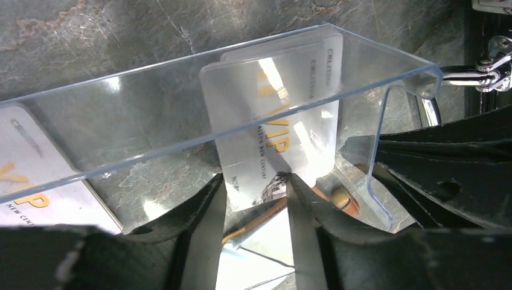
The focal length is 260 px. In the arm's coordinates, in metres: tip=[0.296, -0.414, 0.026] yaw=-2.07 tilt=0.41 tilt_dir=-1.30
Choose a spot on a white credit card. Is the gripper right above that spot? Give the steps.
White credit card: at (34, 164)
Spot straight below the gripper: (255, 175)
Error right in the picture: about -0.103 m
Error up in the picture: about 0.025 m
Picture right, in the arm's axes = (cos(yaw), sin(yaw)) = (cos(-2.07), sin(-2.07)) = (-0.479, -0.878)
Picture up, in the arm's axes = (-sin(yaw), cos(yaw)) = (0.878, -0.479)
Move = error right * picture right + error up * picture up = -0.103 * (-0.479, -0.878) + 0.025 * (0.878, -0.479) = (0.071, 0.078) m
Target = tip + move = (0.296, -0.414) + (0.071, 0.078) = (0.367, -0.336) m
Length of the move = sqrt(0.071^2 + 0.078^2) = 0.105 m
Lined up (within 0.02 m)? 0.105 >= 0.02, so no
